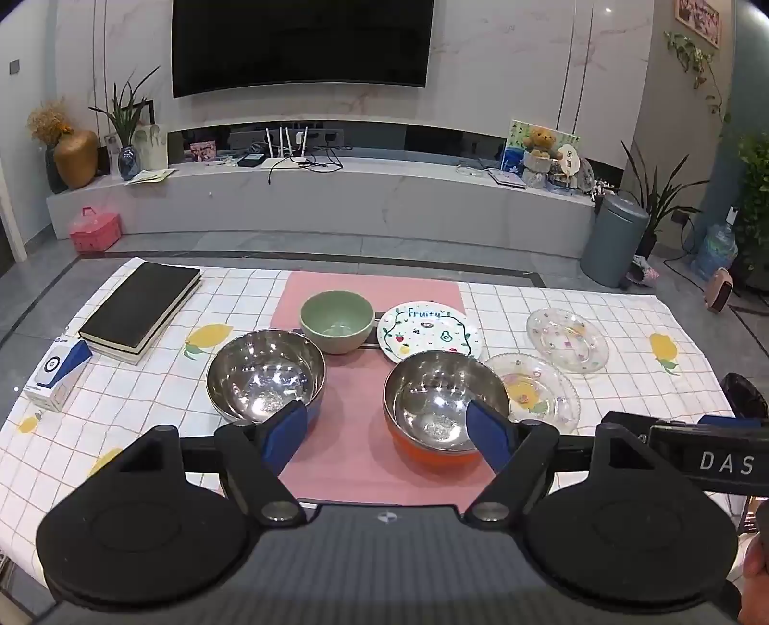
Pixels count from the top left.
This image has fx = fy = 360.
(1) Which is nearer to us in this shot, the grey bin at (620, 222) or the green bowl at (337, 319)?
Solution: The green bowl.
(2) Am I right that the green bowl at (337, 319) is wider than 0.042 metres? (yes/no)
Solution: Yes.
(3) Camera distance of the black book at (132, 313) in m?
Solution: Roughly 0.455 metres.
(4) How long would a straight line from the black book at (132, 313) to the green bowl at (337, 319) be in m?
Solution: Roughly 0.327 metres.
